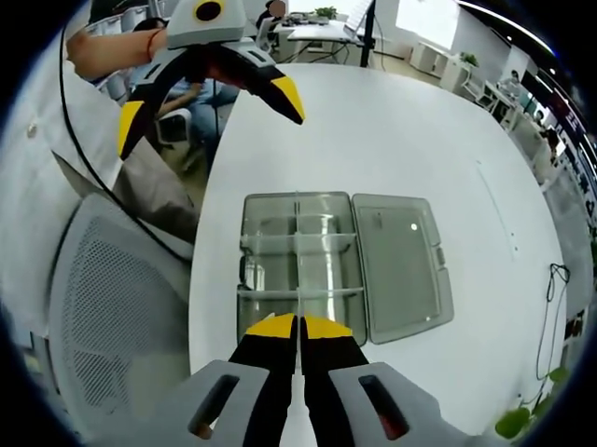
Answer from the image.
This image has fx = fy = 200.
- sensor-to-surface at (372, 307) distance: 17.5 centimeters
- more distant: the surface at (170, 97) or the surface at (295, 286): The surface at (170, 97)
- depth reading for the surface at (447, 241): 23.4 centimeters
